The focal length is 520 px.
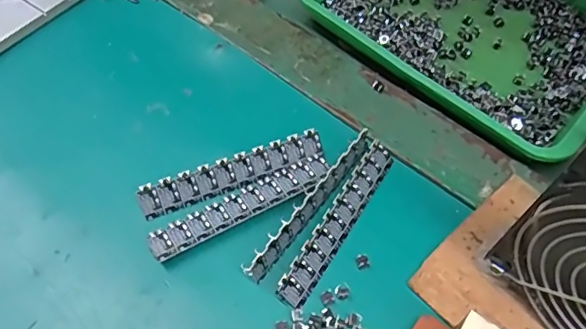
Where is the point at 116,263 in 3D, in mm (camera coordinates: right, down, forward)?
(-92, 52, 271)

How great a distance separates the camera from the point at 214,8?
37.8cm

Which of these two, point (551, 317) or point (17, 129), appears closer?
point (551, 317)

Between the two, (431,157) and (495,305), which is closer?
(495,305)

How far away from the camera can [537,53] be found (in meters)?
0.368

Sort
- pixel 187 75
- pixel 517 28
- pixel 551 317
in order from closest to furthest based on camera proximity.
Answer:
pixel 551 317 < pixel 187 75 < pixel 517 28

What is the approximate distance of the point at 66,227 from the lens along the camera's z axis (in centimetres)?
28.0

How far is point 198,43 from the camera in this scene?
35.8 cm

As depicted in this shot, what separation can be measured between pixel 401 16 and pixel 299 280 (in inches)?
8.57

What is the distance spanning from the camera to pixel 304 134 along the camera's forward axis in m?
0.309

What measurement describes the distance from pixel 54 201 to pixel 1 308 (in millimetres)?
61

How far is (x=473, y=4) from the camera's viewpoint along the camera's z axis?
39.4cm

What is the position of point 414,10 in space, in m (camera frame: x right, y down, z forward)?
(0.090, -0.115, 0.387)

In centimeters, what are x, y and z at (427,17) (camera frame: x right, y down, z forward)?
(9.9, -10.8, 37.9)

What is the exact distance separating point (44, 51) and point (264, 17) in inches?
5.98

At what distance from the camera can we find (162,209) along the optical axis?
0.288 meters

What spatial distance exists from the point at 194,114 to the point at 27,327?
0.498ft

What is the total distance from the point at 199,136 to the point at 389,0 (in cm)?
18.3

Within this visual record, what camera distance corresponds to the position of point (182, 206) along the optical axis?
0.956 ft

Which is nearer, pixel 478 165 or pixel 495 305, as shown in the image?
pixel 495 305

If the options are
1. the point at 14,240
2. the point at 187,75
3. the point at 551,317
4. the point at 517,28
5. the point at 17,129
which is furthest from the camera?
the point at 517,28

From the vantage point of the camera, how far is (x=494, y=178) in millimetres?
308

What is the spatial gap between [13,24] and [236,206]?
209mm
